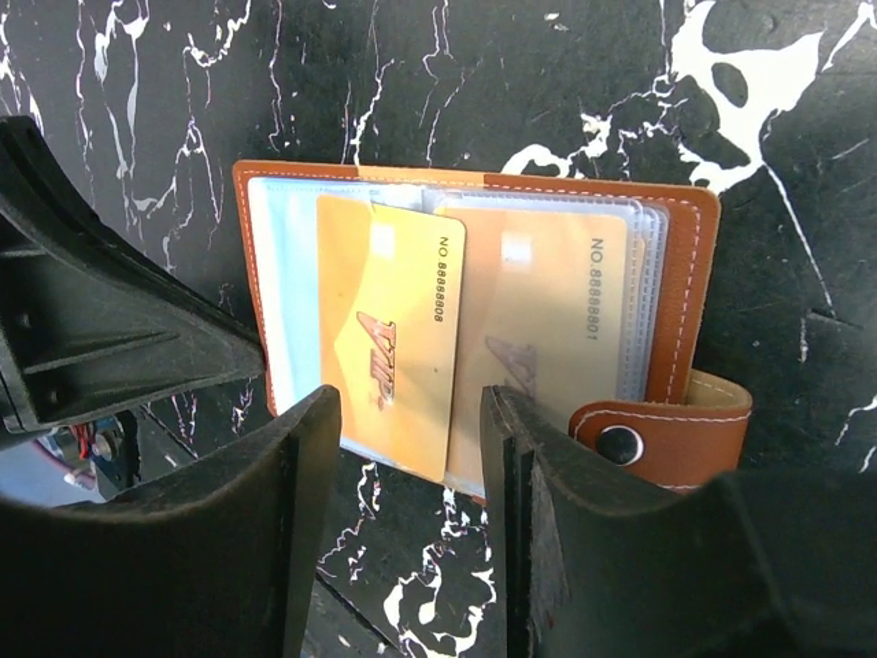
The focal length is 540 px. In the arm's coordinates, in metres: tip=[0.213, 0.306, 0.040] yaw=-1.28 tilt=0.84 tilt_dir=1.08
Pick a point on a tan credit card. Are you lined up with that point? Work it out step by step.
Tan credit card: at (391, 261)
Going straight down, the gripper lands at: (444, 376)
Gap right in the image ≈ -0.020 m
Gap up in the image ≈ 0.032 m
Image right, in the arm's axes = (cos(yaw), sin(yaw)) = (cos(-1.28), sin(-1.28)) = (0.287, -0.958)
Image up, in the arm's axes = (-sin(yaw), cos(yaw)) = (0.958, 0.287)
Move = gap right × image right + gap up × image up = -0.020 × (0.287, -0.958) + 0.032 × (0.958, 0.287) = (0.025, 0.028) m
Goal = tip + move = (0.213, 0.306) + (0.025, 0.028) = (0.238, 0.334) m
Length of the move = √(0.025² + 0.028²) = 0.038 m
Lined up (within 0.02 m)? 0.038 ≥ 0.02, so no
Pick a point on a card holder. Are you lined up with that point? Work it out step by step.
Card holder: at (677, 437)
Going straight down, the gripper lands at: (444, 376)
Gap right in the image ≈ 0.069 m
Gap up in the image ≈ 0.010 m (as if seen from straight overhead; perspective puts the point's pixel below the landing spot)
Image right, in the arm's axes = (cos(yaw), sin(yaw)) = (cos(-1.28), sin(-1.28)) = (0.287, -0.958)
Image up, in the arm's axes = (-sin(yaw), cos(yaw)) = (0.958, 0.287)
Move = gap right × image right + gap up × image up = 0.069 × (0.287, -0.958) + 0.010 × (0.958, 0.287) = (0.029, -0.063) m
Goal = tip + move = (0.213, 0.306) + (0.029, -0.063) = (0.242, 0.243) m
Length of the move = √(0.029² + (-0.063)²) = 0.069 m
Lined up (within 0.02 m)? 0.069 ≥ 0.02, so no
